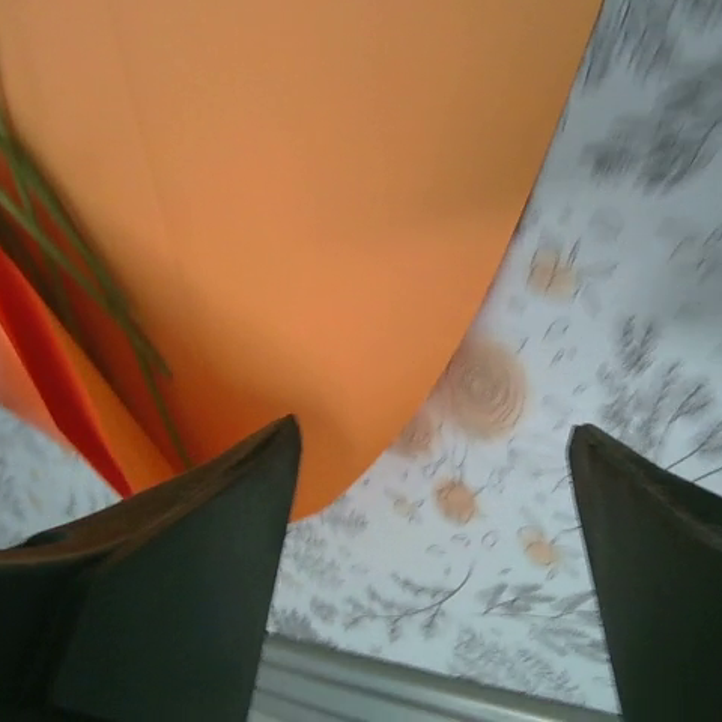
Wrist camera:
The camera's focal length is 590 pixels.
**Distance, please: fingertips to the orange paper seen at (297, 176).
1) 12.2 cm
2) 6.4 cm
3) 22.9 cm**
1) 12.2 cm

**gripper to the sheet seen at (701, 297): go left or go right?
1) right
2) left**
1) right

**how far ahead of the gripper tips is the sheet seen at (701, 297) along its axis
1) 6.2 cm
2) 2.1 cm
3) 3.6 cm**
3) 3.6 cm

